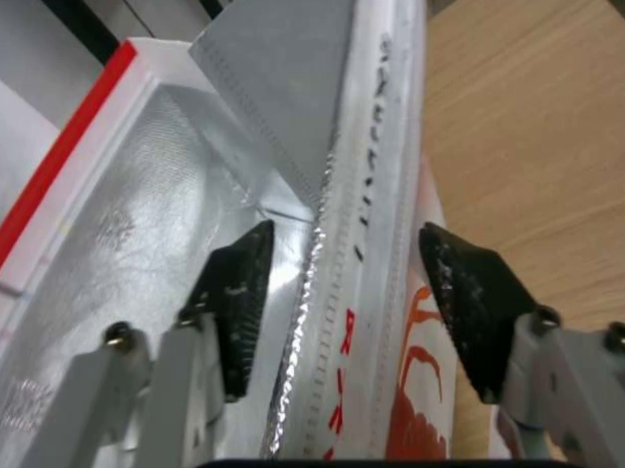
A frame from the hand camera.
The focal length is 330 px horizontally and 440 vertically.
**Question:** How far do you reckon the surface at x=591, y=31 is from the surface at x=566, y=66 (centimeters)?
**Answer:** Roughly 3.9cm.

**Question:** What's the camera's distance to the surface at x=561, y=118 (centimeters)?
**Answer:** Roughly 33.8cm.

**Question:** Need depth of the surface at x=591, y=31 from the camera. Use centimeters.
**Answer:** Roughly 35.7cm.

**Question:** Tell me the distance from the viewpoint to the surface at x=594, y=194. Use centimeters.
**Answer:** Roughly 29.1cm.

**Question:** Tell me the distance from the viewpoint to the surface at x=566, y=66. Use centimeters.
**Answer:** Roughly 35.8cm.

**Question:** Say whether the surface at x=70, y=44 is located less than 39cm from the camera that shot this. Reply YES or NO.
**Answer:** NO.

